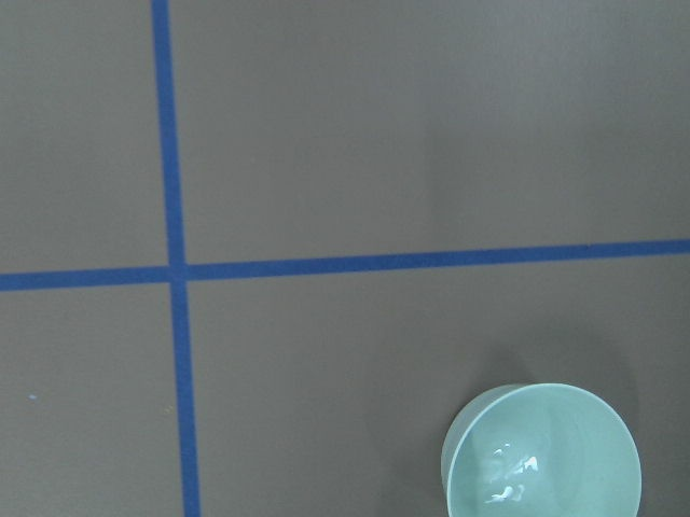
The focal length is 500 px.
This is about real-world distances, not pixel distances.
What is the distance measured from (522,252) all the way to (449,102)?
0.111 metres

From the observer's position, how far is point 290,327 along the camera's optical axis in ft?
1.038

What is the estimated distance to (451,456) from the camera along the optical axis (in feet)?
0.964

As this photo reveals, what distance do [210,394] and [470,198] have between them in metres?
0.209

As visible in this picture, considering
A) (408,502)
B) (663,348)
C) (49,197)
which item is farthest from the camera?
(663,348)

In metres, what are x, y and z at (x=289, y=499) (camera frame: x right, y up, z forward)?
(-0.035, -0.151, 0.317)

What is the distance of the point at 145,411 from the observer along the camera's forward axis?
1.001ft

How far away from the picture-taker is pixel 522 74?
1.098ft

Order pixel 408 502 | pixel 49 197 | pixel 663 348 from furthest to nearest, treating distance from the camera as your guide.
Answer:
pixel 663 348, pixel 408 502, pixel 49 197

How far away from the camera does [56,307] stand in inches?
11.74

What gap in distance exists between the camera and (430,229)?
328 millimetres

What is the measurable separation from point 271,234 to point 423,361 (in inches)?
5.07

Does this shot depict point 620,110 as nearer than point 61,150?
No

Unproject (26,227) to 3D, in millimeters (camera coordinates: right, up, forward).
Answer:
(-189, 20, 296)

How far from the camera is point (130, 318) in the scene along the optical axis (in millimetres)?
304

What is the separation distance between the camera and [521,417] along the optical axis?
1.096ft

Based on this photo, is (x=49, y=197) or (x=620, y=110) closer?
(x=49, y=197)

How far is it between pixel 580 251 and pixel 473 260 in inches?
3.03

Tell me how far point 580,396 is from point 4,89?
39.0 centimetres

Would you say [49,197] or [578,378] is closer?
[49,197]

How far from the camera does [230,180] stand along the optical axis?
311 millimetres

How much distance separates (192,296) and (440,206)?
0.552 feet

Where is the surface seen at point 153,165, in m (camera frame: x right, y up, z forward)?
(-0.117, 0.058, 0.305)
